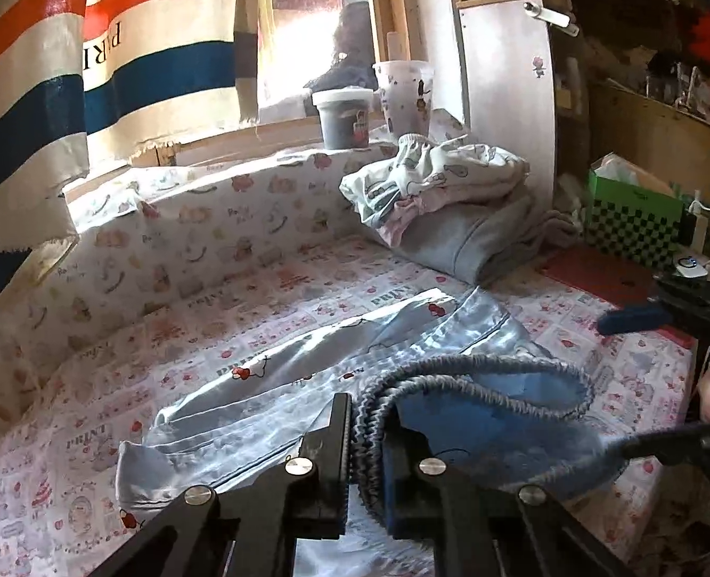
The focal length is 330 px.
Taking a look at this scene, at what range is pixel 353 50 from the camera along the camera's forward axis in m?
0.791

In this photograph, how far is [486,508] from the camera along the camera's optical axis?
58 millimetres

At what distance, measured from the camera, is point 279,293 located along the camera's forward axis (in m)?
0.401

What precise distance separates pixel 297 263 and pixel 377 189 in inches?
6.27

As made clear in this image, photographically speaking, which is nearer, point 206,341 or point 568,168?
point 206,341

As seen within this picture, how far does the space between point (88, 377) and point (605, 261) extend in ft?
2.427

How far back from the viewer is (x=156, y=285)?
0.386m

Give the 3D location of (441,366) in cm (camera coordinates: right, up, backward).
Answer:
(3.1, -2.7, -11.1)

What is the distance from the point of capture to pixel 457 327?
260 mm

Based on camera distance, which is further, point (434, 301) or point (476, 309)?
point (434, 301)

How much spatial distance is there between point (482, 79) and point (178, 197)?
24.48 inches

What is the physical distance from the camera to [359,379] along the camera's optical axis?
0.226 meters

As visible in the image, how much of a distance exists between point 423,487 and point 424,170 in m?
0.373

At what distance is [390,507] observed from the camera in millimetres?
64

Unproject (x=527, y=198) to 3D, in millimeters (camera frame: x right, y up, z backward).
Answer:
(252, 138, -426)

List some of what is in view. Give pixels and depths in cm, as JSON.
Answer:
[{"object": "ribbed elastic waistband", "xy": [470, 391], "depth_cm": 10.1}, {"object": "pale blue printed cotton pants", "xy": [307, 378], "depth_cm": 23.1}, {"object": "patterned cloth", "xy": [94, 441], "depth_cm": 19.6}, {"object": "light blue printed pants", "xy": [276, 388], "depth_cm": 22.2}, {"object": "pink-patterned table cloth", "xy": [201, 303], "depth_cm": 39.7}]

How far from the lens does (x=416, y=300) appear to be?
0.964 ft
